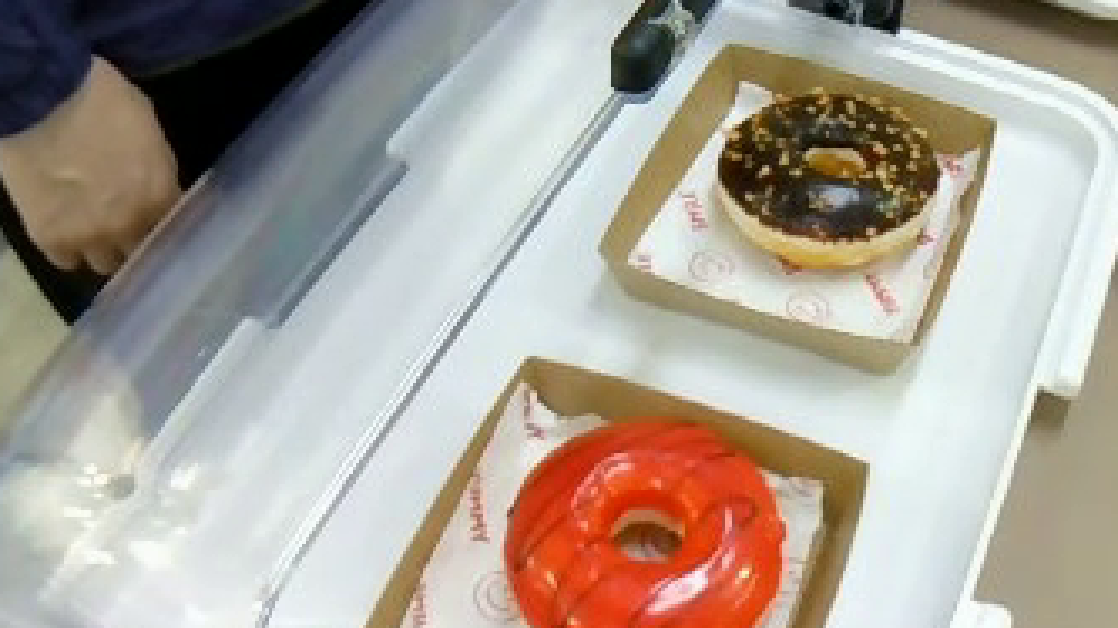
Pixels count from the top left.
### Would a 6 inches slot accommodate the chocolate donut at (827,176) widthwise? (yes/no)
Yes.

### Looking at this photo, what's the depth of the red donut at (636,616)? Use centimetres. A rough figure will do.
37

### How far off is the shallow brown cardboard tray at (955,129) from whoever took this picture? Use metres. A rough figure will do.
0.54

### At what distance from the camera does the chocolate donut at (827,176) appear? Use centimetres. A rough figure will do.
50

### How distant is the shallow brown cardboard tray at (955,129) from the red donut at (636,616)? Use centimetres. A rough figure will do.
28

